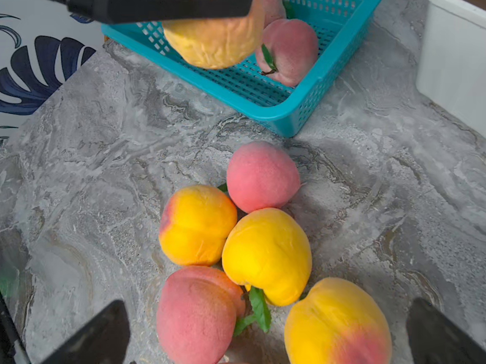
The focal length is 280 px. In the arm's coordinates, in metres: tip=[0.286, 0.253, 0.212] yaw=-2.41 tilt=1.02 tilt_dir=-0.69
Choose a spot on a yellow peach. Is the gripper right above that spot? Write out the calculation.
Yellow peach: pixel (338, 341)
Where the gripper would land: (313, 327)
Offset right in the image ≈ 0.017 m
Offset up in the image ≈ -0.007 m
Image right, in the arm's axes = (cos(yaw), sin(yaw)) = (cos(-2.41), sin(-2.41)) = (-0.744, -0.668)
Image up, in the arm's axes = (-sin(yaw), cos(yaw)) = (0.668, -0.744)
Move = offset right × image right + offset up × image up = 0.017 × (-0.744, -0.668) + (-0.007) × (0.668, -0.744) = (-0.017, -0.006) m
New position = tip + move = (0.286, 0.253) + (-0.017, -0.006) = (0.269, 0.247) m
Distance to move = √((-0.017)² + (-0.006)²) = 0.018 m
Lined up (within 0.02 m)? 0.018 < 0.02, so yes
